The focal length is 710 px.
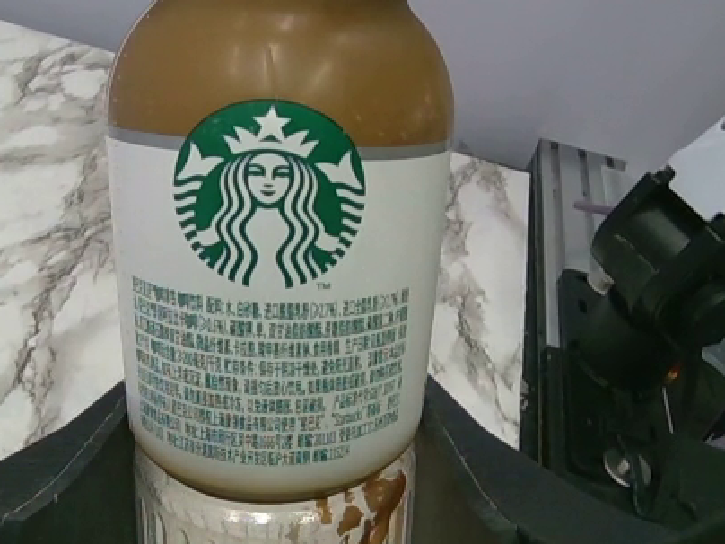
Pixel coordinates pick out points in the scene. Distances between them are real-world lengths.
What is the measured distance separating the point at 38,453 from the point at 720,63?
72.2cm

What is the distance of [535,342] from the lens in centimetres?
53.0

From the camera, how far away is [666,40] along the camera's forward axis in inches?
26.34

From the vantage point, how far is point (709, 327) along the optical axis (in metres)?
0.42

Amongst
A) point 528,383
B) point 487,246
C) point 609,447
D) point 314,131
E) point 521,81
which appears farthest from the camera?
point 521,81

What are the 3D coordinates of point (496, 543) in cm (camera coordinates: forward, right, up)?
(7.5, 1.4, -2.9)

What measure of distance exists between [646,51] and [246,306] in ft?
2.23

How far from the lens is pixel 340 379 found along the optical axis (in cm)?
9.9

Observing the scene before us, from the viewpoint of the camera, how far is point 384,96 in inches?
3.56

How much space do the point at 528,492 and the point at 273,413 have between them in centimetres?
3.5

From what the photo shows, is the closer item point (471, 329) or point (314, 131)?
point (314, 131)

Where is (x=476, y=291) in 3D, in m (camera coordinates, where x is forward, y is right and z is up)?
(0.558, 0.088, -0.016)

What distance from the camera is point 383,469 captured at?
110 millimetres

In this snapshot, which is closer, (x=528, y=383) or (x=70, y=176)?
(x=528, y=383)

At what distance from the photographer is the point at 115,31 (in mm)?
741

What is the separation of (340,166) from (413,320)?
0.03 metres

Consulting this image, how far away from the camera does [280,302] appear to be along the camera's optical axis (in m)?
0.09

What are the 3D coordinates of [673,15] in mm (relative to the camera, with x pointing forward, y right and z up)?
(655, 277, 229)

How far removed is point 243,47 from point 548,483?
2.59 inches

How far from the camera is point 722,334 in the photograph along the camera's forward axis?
43.8 centimetres

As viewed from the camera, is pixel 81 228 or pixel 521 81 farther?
pixel 521 81

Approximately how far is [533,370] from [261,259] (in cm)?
44.5

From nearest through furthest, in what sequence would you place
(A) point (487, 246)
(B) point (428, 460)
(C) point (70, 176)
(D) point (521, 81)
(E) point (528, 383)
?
(B) point (428, 460)
(E) point (528, 383)
(C) point (70, 176)
(A) point (487, 246)
(D) point (521, 81)
